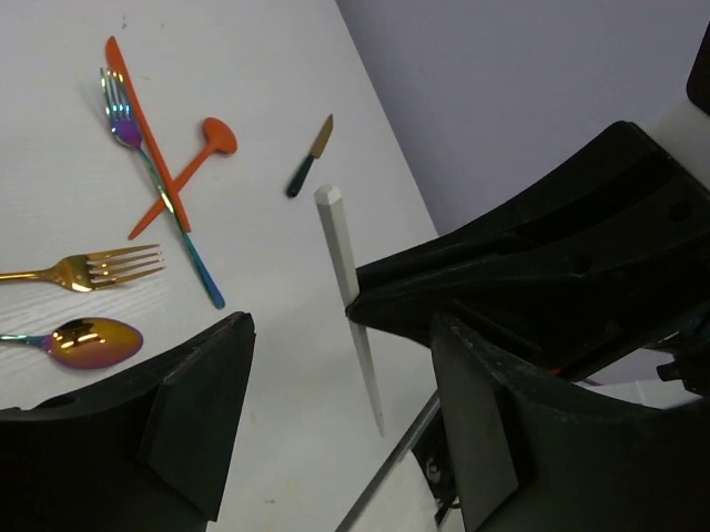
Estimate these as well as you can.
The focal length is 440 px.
Given that the orange spoon seen at (220, 139) won't move, must the white chopstick-like stick seen at (328, 198) go left or right to reach it?
(A) left
(B) right
A
From the camera's view, does the white chopstick-like stick seen at (328, 198) sit to the right or to the left of the iridescent fork seen at (122, 121)?
(A) right
(B) left
A
Based on this photo, does the orange knife seen at (114, 60) appear right of the end effector?
(A) No
(B) Yes
A
With the white chopstick-like stick seen at (328, 198) as the reference, is the orange knife seen at (114, 60) down or up on screen?
(A) up
(B) down
A
